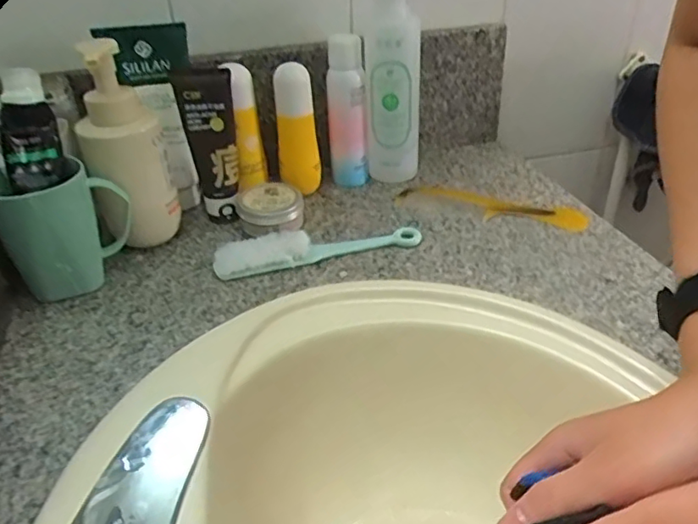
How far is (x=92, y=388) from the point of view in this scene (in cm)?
44.5

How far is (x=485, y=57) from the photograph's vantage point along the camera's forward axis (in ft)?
2.40

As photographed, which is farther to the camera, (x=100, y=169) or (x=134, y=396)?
(x=100, y=169)

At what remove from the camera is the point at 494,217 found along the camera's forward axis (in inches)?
24.71

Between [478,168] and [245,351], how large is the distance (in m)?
0.41

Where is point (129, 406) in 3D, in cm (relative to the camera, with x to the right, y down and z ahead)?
(-15.5, 10.2, 41.3)

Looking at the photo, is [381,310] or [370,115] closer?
[381,310]

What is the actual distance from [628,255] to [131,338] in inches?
18.27

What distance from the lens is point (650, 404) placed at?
0.28 m

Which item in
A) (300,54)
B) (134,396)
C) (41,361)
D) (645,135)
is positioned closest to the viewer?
(134,396)

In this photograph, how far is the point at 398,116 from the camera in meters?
0.66

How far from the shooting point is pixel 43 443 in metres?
0.40

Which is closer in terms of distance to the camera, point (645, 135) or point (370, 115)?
point (370, 115)

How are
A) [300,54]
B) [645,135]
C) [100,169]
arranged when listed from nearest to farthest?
1. [100,169]
2. [300,54]
3. [645,135]

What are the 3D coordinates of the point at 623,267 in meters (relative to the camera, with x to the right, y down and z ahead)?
(0.260, 0.005, 0.549)

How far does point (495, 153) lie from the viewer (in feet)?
2.50

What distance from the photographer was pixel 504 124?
0.79m

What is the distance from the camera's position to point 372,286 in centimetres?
52.0

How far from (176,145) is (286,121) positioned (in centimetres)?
12.1

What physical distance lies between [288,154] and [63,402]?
35.8cm

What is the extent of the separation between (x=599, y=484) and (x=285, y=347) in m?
0.27

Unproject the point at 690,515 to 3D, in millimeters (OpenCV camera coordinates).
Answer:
(142, 105, 239)

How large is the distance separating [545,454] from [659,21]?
0.71m
